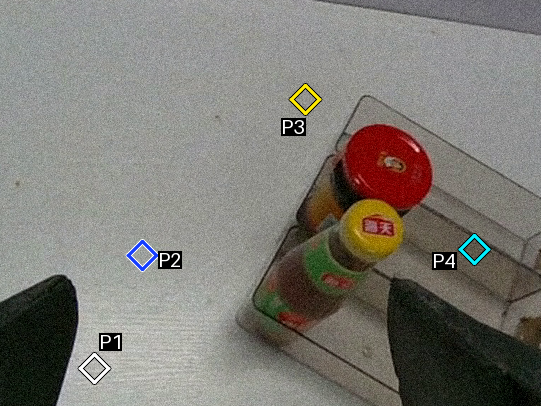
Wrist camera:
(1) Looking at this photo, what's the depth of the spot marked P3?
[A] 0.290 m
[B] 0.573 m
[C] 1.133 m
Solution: B
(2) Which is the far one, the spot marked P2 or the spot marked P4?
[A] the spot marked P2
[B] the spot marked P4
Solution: B
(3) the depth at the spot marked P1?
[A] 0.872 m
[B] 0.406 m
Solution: B
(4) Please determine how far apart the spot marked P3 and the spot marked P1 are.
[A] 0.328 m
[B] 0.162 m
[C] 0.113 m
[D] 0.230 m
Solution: A
